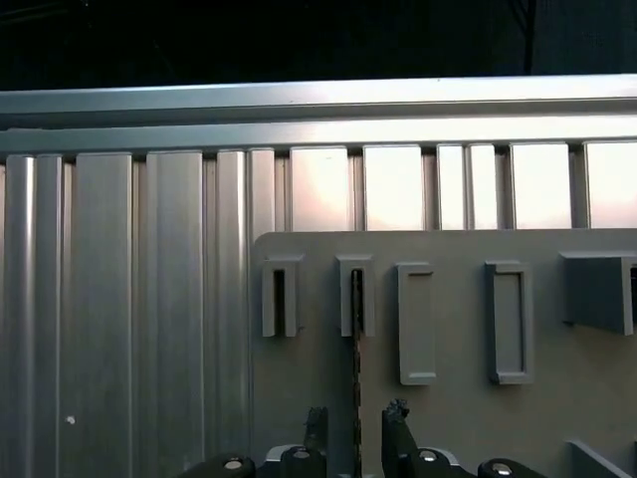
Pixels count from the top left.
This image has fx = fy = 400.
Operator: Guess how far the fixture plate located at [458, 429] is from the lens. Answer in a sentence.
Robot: The distance between the lens and the fixture plate located at [458, 429] is 20.2 cm.
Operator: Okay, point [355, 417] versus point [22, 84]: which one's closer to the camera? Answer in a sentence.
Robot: Of point [355, 417] and point [22, 84], the shallower in depth is point [355, 417].
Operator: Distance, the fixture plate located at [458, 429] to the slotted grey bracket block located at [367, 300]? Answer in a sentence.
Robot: The actual distance between the fixture plate located at [458, 429] and the slotted grey bracket block located at [367, 300] is close to 8.7 cm.
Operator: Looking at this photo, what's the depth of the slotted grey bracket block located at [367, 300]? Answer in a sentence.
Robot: From the viewpoint of this photo, the slotted grey bracket block located at [367, 300] is 18.4 cm away.
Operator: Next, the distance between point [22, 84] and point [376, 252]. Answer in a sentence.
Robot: As the crow flies, point [22, 84] to point [376, 252] is 124.6 cm.
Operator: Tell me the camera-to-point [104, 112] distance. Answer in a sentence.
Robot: Relative to the camera, point [104, 112] sits at a depth of 21.4 cm.
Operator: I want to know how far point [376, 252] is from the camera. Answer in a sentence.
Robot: Point [376, 252] sits 20.4 cm from the camera.
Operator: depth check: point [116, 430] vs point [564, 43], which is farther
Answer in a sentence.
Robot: Between point [116, 430] and point [564, 43], the one lying at greater depth is point [564, 43].
